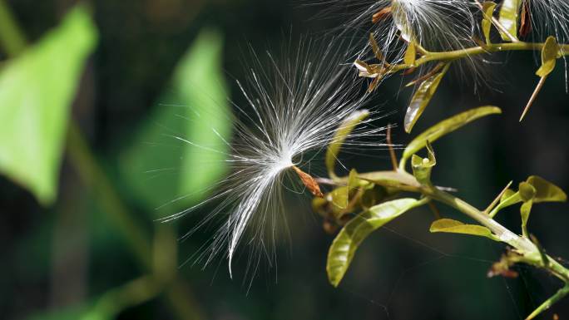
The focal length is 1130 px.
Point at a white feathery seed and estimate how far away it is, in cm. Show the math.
Location: (279, 146)
Endpoints: (205, 264), (338, 45)
Apparent size = √((338 − 205)² + (264 − 45)²) = 256 px
True size ≈ 4.9 cm
Distance = focal length × true size / apparent size = 1130 × 4.9 / 256 = 21.6 cm
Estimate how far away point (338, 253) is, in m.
0.195
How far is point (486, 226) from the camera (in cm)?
17.7
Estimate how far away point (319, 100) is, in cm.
20.6
